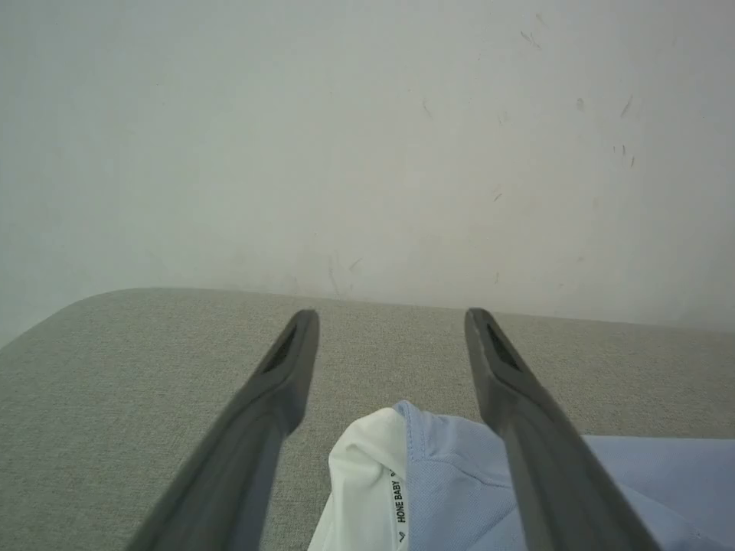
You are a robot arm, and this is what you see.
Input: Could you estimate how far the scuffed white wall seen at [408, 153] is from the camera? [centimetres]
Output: around 51.8 centimetres
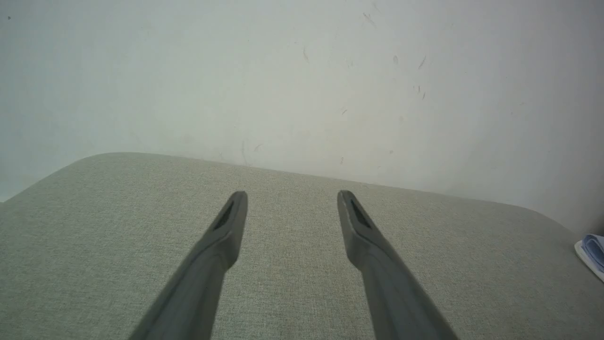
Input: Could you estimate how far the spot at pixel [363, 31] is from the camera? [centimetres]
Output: around 49.1 centimetres
